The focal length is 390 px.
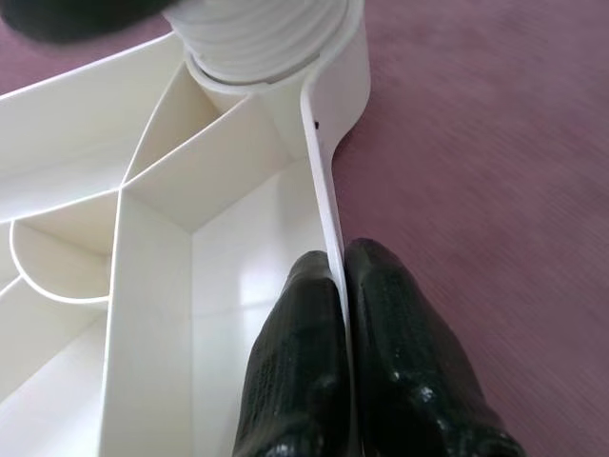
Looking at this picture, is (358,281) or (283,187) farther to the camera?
(283,187)

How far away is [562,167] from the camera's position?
0.392 ft

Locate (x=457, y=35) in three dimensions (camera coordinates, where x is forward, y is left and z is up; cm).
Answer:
(15.1, -5.8, 7.4)

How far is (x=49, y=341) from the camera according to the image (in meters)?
0.153

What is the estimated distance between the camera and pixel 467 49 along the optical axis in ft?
0.484

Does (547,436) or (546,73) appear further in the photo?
(546,73)

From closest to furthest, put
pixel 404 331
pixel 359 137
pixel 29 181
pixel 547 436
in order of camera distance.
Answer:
pixel 404 331 < pixel 547 436 < pixel 359 137 < pixel 29 181

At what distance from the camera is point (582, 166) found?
0.387 feet

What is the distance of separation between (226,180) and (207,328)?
55 mm

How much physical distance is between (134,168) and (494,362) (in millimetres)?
131

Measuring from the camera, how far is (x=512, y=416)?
0.314 feet

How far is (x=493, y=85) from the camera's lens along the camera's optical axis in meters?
0.138

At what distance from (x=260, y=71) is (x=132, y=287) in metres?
0.080

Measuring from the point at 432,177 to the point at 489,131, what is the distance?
2.5cm

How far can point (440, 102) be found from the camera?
14.0cm

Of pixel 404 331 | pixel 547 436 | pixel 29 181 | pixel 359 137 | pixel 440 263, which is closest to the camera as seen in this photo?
pixel 404 331

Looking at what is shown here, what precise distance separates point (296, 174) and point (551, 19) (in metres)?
0.110

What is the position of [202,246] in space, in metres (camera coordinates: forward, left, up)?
(0.155, 0.043, -0.008)

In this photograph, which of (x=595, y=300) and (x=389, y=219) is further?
(x=389, y=219)

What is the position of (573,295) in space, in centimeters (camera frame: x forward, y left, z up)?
(10.4, -7.1, -1.9)

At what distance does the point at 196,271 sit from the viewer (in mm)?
151

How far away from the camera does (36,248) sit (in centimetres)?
14.4

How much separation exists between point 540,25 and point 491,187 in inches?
2.81
